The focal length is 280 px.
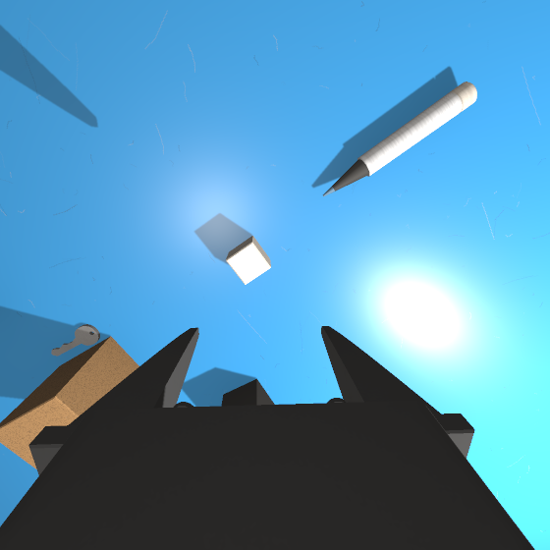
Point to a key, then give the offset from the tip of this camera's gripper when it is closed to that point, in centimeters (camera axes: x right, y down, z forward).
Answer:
(81,338), offset (-17.3, 3.2, 12.3)

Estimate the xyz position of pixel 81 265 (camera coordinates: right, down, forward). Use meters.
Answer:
(-0.166, -0.008, 0.235)

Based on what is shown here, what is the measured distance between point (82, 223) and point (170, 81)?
129mm

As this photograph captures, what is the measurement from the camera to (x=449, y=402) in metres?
0.310

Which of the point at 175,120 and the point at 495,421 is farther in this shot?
the point at 495,421

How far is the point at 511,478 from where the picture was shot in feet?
1.188

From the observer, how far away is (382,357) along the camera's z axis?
285 millimetres

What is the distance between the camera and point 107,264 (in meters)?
0.236

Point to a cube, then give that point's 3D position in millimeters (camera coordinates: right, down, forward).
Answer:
(248, 260), at (-20, -11, 215)

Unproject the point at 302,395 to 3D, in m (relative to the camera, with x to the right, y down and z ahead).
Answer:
(0.029, 0.129, 0.296)

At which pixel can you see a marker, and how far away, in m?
(409, 135), 0.199 m

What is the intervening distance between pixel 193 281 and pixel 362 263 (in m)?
0.152

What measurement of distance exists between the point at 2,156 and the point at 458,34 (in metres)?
0.341

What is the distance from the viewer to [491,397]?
31.1 centimetres

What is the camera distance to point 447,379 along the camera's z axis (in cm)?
29.9

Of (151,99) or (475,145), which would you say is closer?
(151,99)

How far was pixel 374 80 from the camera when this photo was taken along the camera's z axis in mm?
200

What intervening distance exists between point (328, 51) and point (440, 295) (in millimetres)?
224

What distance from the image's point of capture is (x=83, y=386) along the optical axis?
0.689ft

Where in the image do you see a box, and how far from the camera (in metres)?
(66, 395), 0.195 metres
